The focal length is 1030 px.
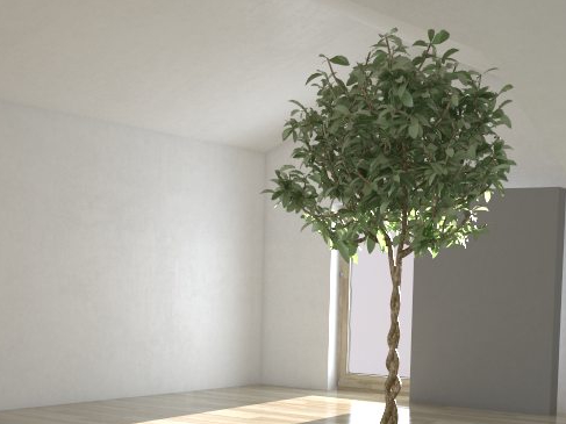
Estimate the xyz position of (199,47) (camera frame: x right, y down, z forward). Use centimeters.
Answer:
(-73, -145, 965)

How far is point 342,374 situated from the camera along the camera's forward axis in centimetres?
1195

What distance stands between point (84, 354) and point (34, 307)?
764 mm

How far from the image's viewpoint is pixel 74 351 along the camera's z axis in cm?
1016

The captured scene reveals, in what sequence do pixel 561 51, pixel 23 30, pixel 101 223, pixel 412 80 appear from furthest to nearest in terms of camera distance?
pixel 101 223, pixel 23 30, pixel 561 51, pixel 412 80

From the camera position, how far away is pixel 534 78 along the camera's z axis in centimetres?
697

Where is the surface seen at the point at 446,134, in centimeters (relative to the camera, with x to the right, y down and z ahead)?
(49, -23, 312)

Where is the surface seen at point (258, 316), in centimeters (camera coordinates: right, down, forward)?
(-29, 126, 1243)

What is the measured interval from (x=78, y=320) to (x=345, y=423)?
2930 mm

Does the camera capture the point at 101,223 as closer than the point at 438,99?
No

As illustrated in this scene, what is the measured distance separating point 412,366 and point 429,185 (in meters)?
8.09

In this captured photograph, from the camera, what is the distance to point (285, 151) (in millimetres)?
12441

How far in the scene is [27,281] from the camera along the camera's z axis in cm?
976

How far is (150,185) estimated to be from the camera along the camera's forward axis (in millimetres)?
11061

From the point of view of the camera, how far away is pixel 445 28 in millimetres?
6732

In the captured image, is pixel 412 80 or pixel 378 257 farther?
pixel 378 257

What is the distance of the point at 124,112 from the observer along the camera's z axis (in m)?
10.5

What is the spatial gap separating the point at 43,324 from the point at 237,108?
306 centimetres

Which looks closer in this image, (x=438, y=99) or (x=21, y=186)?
(x=438, y=99)

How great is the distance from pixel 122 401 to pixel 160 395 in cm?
67

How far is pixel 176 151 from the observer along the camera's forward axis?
11388 mm

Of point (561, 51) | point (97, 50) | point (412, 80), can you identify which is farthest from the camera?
point (97, 50)

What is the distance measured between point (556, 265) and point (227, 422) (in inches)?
141
